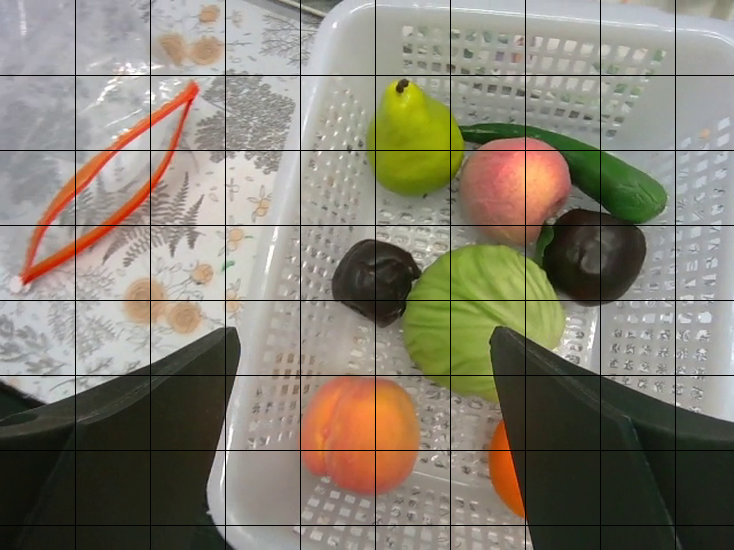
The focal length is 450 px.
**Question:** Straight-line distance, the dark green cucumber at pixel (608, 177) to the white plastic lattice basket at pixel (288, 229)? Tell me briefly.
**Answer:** Straight line: 211 mm.

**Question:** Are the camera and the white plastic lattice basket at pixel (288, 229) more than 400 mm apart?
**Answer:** no

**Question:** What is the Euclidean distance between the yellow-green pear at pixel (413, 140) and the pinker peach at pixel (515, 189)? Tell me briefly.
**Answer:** Roughly 74 mm.

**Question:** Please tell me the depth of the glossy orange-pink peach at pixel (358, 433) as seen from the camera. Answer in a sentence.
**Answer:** I'd say 260 mm.

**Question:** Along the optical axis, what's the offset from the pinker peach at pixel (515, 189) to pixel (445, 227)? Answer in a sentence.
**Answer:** Pixel (445, 227) is farther by 80 mm.

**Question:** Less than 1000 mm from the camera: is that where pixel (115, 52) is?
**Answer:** yes

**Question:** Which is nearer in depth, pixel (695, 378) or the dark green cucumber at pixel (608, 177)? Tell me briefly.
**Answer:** Should be pixel (695, 378).

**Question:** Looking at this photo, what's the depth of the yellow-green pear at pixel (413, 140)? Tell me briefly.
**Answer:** Around 297 mm.

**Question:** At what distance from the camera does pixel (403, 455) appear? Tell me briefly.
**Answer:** Roughly 265 mm.

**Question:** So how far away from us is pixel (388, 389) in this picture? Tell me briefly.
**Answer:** Estimated at 281 mm.

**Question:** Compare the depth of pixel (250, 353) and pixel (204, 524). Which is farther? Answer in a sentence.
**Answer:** Pixel (204, 524) is more distant.

